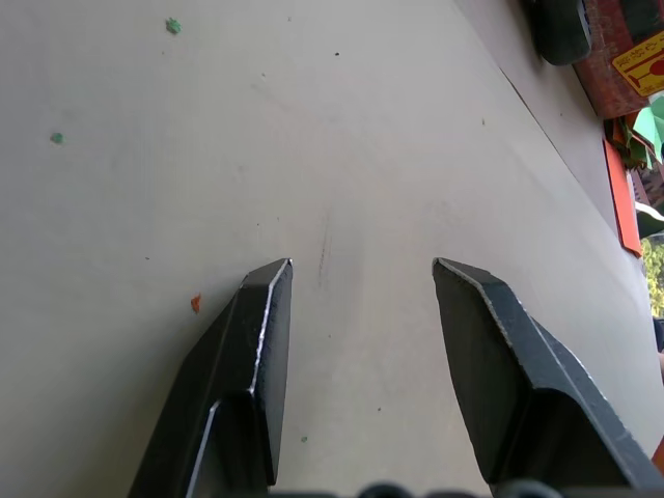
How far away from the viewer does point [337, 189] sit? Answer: The camera is separated from point [337, 189] by 0.123 m.
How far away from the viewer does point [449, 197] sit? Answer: The camera is separated from point [449, 197] by 0.170 m.
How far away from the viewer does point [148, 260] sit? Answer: The camera is separated from point [148, 260] by 0.087 m.
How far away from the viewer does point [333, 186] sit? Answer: The camera is separated from point [333, 186] by 0.122 m.
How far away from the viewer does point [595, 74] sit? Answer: The camera is separated from point [595, 74] by 0.425 m.
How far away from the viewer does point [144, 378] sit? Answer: The camera is separated from point [144, 378] by 0.081 m.
